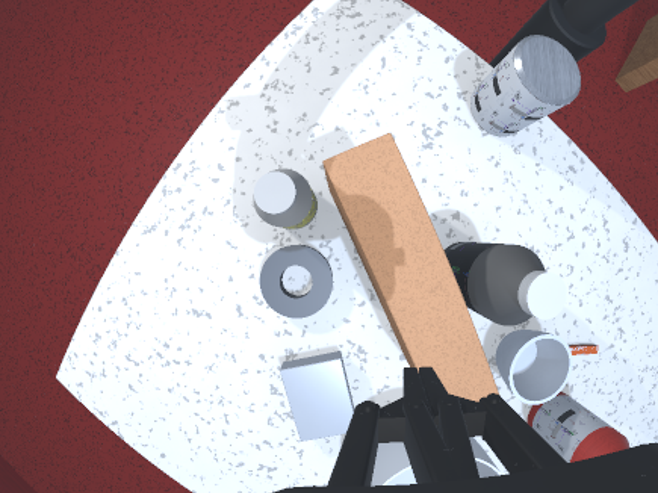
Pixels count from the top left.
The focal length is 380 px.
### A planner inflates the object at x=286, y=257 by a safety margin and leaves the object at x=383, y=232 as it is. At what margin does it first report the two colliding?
3.0 cm.

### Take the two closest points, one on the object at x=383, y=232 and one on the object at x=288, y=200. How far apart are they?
1.4 cm.

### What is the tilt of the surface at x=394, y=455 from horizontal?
88 deg.

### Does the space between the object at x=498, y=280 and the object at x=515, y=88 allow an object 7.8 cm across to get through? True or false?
True.

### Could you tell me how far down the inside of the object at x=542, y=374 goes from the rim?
5.7 cm.

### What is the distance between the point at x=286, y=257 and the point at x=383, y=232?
15.6 cm.

